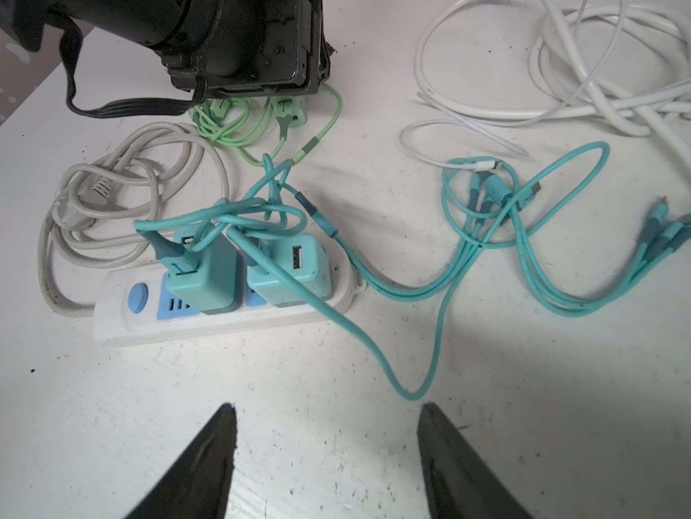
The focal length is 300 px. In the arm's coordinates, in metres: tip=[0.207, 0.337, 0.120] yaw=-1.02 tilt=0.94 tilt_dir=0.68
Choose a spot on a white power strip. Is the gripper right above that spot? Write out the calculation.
White power strip: at (217, 320)
Spot straight below the gripper: (357, 410)
Error right in the picture ≈ -0.089 m
Error up in the picture ≈ 0.052 m
Picture right, in the arm's axes = (cos(yaw), sin(yaw)) = (cos(-1.02), sin(-1.02)) = (0.523, -0.852)
Picture up, in the arm's axes = (-sin(yaw), cos(yaw)) = (0.852, 0.523)
Move = error right × picture right + error up × picture up = -0.089 × (0.523, -0.852) + 0.052 × (0.852, 0.523) = (-0.002, 0.103) m
Target = tip + move = (0.207, 0.337) + (-0.002, 0.103) = (0.205, 0.440) m
Length of the move = √((-0.002)² + 0.103²) = 0.103 m
Lined up (within 0.02 m)? 0.103 ≥ 0.02, so no
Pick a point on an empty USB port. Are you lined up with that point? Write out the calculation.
Empty USB port: at (297, 257)
Spot straight below the gripper: (357, 410)
Error right in the picture ≈ -0.022 m
Error up in the picture ≈ 0.070 m
Picture right, in the arm's axes = (cos(yaw), sin(yaw)) = (cos(-1.02), sin(-1.02)) = (0.523, -0.852)
Picture up, in the arm's axes = (-sin(yaw), cos(yaw)) = (0.852, 0.523)
Move = error right × picture right + error up × picture up = -0.022 × (0.523, -0.852) + 0.070 × (0.852, 0.523) = (0.048, 0.055) m
Target = tip + move = (0.207, 0.337) + (0.048, 0.055) = (0.255, 0.392) m
Length of the move = √(0.048² + 0.055²) = 0.073 m
Lined up (within 0.02 m)? 0.073 ≥ 0.02, so no
